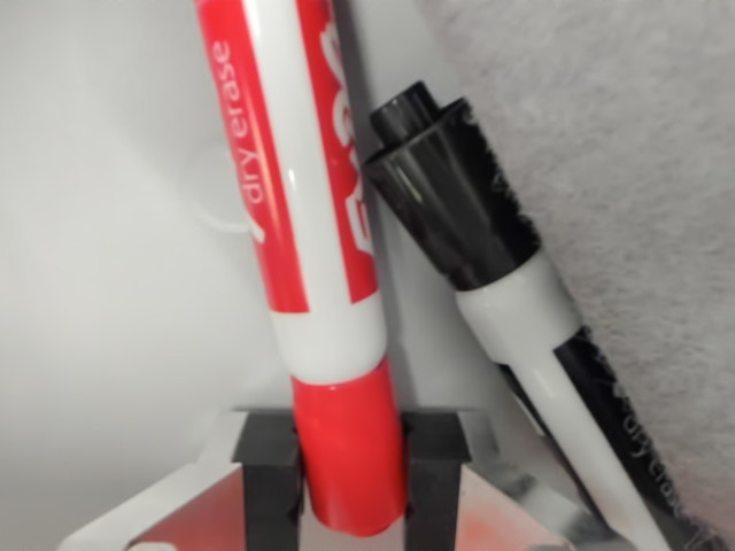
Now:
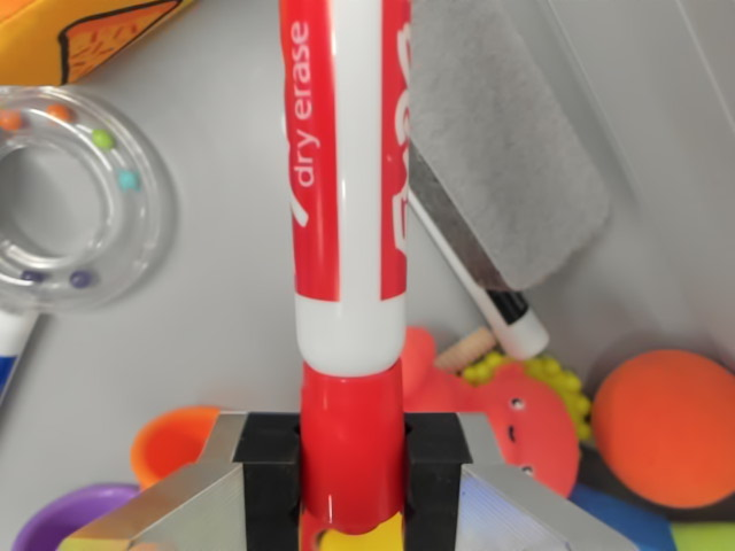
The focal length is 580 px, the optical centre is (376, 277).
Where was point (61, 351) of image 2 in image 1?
out of view
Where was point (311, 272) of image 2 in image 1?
moved
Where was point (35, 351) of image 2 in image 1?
out of view
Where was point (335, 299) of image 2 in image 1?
moved
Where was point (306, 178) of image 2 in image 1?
moved
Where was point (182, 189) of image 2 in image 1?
out of view
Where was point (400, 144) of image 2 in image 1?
moved
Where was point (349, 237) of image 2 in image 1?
moved
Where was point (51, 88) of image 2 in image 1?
out of view
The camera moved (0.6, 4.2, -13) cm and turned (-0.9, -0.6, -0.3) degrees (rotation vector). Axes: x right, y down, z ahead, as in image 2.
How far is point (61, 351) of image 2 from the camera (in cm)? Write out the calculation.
In image 1: out of view, so can't triangulate
Estimated depth ≈ 24.5 cm
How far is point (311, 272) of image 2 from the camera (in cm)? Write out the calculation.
In image 1: it moved, so can't triangulate
Estimated depth ≈ 12.1 cm
